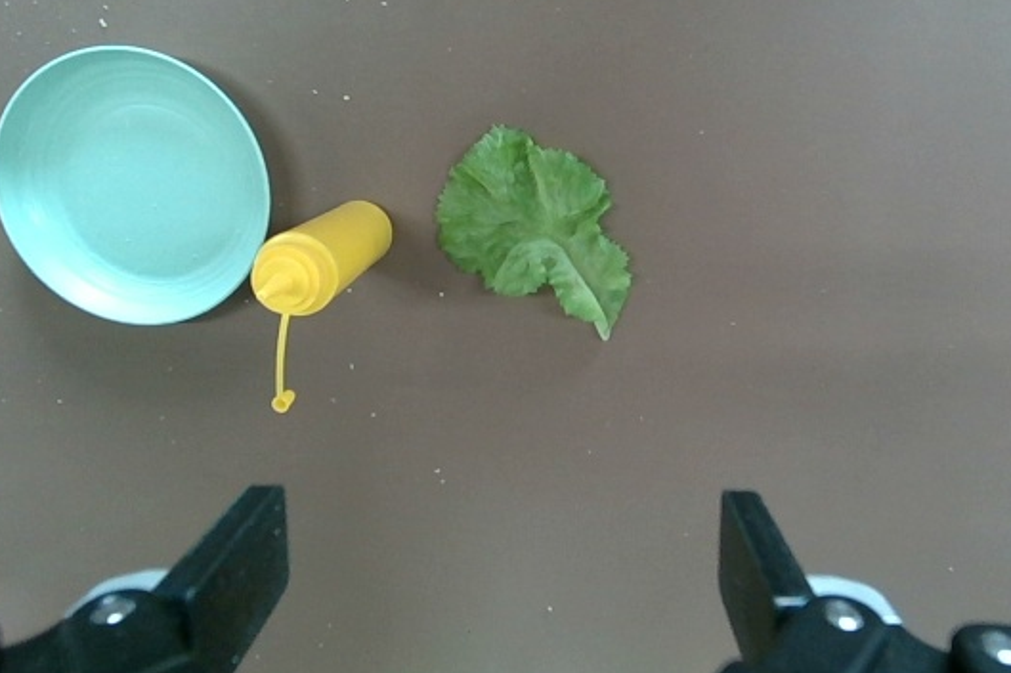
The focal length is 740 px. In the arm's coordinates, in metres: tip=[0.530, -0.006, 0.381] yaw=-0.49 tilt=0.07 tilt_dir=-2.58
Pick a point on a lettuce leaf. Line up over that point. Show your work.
Lettuce leaf: at (522, 207)
Where the gripper would land: (556, 230)
Error right in the image ≈ -0.023 m
Error up in the image ≈ 0.017 m
Image right, in the arm's axes = (cos(yaw), sin(yaw)) = (cos(-0.49), sin(-0.49)) = (0.882, -0.471)
Image up, in the arm's axes = (-sin(yaw), cos(yaw)) = (0.471, 0.882)
Move = error right · image right + error up · image up = -0.023 · (0.882, -0.471) + 0.017 · (0.471, 0.882) = (-0.012, 0.026) m
New position = tip + move = (0.530, -0.006) + (-0.012, 0.026) = (0.518, 0.020) m
Length of the move = √((-0.012)² + 0.026²) = 0.029 m
Lined up before the move (within 0.02 m)? 0.029 ≥ 0.02, so no
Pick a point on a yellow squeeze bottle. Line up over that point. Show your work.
Yellow squeeze bottle: at (310, 262)
Where the gripper would land: (556, 230)
Error right in the image ≈ -0.127 m
Error up in the image ≈ 0.007 m (measured in the arm's xy plane; from this camera angle, the point appears below the landing spot)
Image right, in the arm's axes = (cos(yaw), sin(yaw)) = (cos(-0.49), sin(-0.49)) = (0.882, -0.471)
Image up, in the arm's axes = (-sin(yaw), cos(yaw)) = (0.471, 0.882)
Move = error right · image right + error up · image up = -0.127 · (0.882, -0.471) + 0.007 · (0.471, 0.882) = (-0.109, 0.066) m
New position = tip + move = (0.530, -0.006) + (-0.109, 0.066) = (0.421, 0.060) m
Length of the move = √((-0.109)² + 0.066²) = 0.127 m
Lined up before the move (within 0.02 m)? 0.127 ≥ 0.02, so no
